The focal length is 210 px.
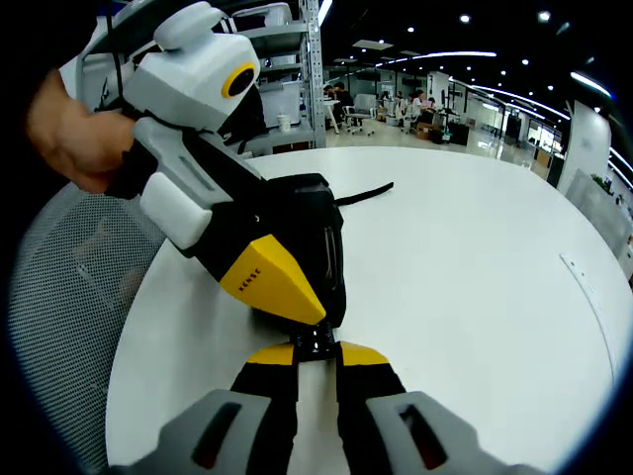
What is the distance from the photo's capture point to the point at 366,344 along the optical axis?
12.7cm

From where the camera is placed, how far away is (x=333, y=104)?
3.627 meters

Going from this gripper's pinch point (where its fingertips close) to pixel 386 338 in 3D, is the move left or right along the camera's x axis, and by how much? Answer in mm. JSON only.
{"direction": "right", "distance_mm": 41}

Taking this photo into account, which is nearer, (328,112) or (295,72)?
(295,72)

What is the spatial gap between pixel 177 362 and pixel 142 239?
19.3 cm

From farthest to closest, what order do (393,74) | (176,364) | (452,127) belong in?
(393,74) → (452,127) → (176,364)

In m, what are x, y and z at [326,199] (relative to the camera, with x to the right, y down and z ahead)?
(0.004, -0.024, 0.109)

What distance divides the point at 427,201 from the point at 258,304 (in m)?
0.266

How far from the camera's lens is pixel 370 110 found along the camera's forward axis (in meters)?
3.657

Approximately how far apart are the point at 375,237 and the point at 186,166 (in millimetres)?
181

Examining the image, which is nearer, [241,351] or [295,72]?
[241,351]

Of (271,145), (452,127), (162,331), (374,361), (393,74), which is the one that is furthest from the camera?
(393,74)

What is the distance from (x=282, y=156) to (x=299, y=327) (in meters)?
0.412

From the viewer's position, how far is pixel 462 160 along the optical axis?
16.94 inches

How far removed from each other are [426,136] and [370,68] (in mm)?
2843

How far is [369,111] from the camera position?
367.4cm

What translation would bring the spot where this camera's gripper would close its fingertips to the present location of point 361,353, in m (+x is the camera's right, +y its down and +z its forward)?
(0.017, -0.008, -0.032)

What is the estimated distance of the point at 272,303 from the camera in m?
0.091

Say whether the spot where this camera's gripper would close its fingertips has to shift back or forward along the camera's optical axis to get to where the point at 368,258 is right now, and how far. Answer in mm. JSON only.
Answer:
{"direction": "forward", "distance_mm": 62}

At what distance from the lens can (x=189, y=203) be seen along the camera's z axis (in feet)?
0.223

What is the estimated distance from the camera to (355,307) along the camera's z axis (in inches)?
5.91

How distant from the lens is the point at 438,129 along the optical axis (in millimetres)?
3402

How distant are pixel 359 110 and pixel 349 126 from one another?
0.430m

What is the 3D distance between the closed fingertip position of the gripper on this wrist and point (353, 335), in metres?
0.020

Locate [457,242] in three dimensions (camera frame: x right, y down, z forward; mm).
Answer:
(152, -3, 196)

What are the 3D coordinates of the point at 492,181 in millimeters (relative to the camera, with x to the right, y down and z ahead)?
(387, -143, 337)

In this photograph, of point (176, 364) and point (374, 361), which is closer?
point (374, 361)
